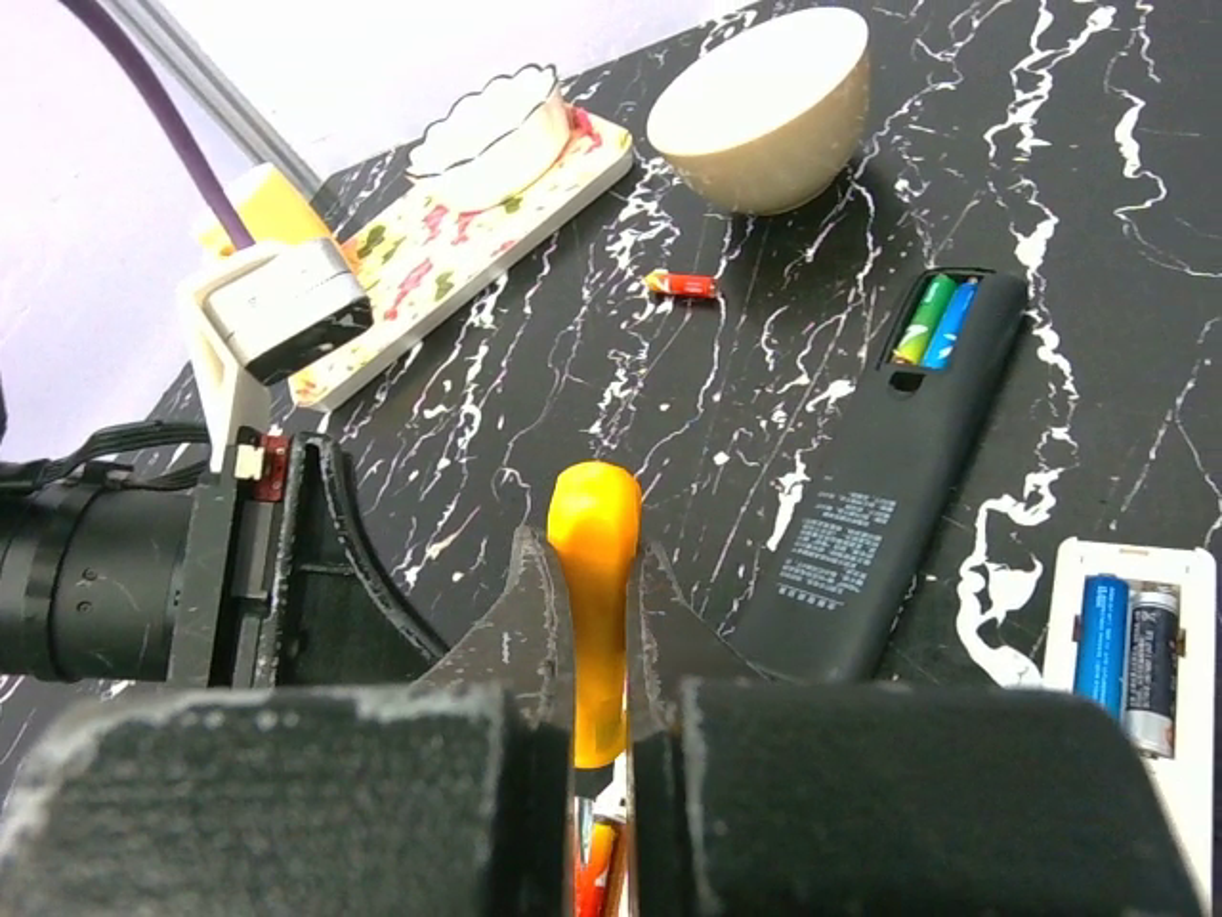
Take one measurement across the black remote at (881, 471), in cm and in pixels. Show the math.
True size: about 4.6 cm
Endpoints: (828, 445), (948, 505)
Apparent size = sqrt((948 - 828)^2 + (505 - 445)^2) = 134 px
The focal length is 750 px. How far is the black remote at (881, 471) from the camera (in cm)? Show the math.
Distance = focal length * true size / apparent size = 750 * 4.6 / 134 = 25.7 cm
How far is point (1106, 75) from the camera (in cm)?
34.3
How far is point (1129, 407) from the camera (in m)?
0.245
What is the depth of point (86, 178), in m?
0.683
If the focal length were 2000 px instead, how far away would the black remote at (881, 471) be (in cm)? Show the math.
Distance = focal length * true size / apparent size = 2000 * 4.6 / 134 = 68.7 cm
